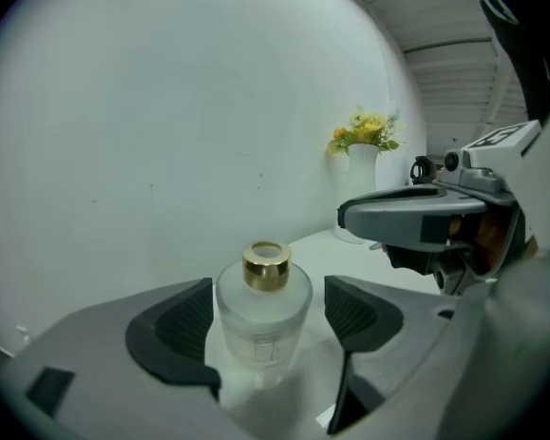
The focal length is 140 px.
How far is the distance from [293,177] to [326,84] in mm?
317

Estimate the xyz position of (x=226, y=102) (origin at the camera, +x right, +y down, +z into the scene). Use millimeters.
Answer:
(-92, -223, 214)

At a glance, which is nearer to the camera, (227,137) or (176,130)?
(176,130)

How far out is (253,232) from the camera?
0.32 meters

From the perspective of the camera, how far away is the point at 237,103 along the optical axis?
0.22 meters

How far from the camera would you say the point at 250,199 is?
0.974 feet

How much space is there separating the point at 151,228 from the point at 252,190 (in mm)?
209

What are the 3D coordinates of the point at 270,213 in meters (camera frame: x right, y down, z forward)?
(-0.011, -0.015, 0.331)

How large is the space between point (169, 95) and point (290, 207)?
34.6 cm

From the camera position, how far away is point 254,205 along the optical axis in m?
0.30

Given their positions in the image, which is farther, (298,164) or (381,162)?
(381,162)

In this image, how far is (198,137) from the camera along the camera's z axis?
0.21 meters

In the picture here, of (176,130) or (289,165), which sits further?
(289,165)

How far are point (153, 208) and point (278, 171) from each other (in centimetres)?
26.4

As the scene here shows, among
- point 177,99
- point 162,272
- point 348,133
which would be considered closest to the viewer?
point 177,99

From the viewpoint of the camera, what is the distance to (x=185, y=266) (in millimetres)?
260

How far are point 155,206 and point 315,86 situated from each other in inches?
19.01

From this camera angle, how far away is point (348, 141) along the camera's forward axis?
0.29 m

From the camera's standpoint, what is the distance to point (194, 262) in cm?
26.8

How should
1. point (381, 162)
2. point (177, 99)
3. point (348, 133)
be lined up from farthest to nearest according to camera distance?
point (381, 162) → point (348, 133) → point (177, 99)

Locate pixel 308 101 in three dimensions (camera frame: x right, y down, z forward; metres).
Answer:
(0.087, -0.306, 0.297)

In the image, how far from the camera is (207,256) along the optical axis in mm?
279

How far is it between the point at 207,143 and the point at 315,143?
0.27 m
